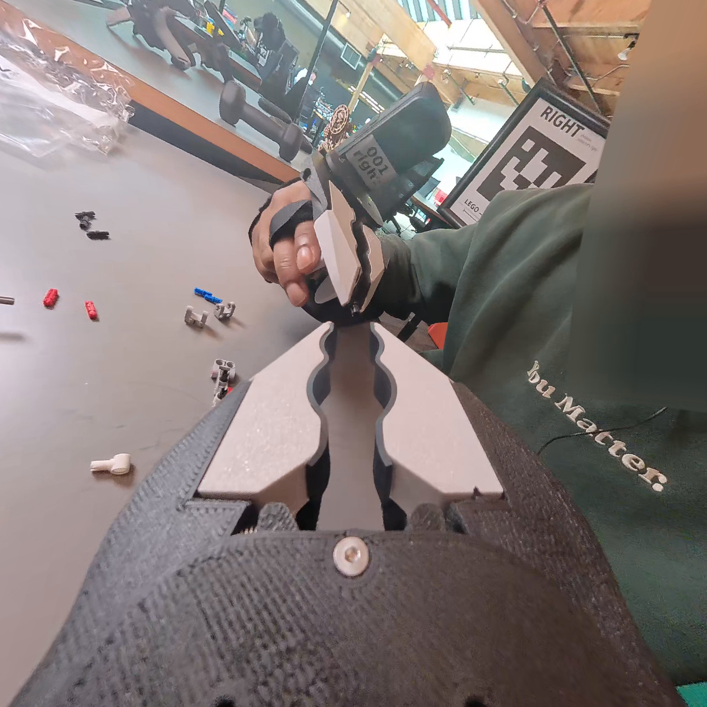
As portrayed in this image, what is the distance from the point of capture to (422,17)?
15.340 feet

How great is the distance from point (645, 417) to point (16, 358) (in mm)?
407

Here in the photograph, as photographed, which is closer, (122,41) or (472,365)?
(472,365)

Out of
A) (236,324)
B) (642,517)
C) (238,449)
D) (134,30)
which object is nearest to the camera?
(238,449)

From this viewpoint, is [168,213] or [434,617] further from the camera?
[168,213]

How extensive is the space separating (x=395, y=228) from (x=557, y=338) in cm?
463.6

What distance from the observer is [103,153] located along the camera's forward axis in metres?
0.37

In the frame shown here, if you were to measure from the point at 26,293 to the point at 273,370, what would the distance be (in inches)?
8.67

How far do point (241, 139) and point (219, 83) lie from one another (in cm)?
61.4

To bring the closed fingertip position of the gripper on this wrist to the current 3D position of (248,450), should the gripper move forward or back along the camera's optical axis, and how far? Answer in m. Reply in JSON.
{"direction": "back", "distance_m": 0.080}

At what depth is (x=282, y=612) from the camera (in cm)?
4.4

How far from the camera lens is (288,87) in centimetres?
290.1

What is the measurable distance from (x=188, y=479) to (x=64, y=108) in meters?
0.52

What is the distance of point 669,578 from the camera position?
0.19 metres

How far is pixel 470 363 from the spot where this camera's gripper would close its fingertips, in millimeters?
220

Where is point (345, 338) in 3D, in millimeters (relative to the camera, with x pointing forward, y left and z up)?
(377, 10, 19)

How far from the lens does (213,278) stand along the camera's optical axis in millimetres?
318

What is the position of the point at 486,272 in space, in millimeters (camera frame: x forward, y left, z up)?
(365, -164, 100)

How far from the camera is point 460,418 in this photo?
82 mm

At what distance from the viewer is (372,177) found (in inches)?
10.41

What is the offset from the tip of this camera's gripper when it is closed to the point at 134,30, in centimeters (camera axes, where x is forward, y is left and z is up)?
(57.4, 53.7, 77.7)

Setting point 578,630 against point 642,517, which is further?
point 642,517

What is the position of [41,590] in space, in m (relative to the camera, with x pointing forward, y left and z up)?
(0.117, 0.123, -0.094)

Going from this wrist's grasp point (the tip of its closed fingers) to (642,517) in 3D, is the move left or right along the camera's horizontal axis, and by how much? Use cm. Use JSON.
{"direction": "right", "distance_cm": 19.8}

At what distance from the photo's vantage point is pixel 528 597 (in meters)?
0.05

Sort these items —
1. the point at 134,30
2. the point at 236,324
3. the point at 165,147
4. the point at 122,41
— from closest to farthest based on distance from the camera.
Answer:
the point at 236,324, the point at 165,147, the point at 122,41, the point at 134,30

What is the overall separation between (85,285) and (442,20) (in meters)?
6.90
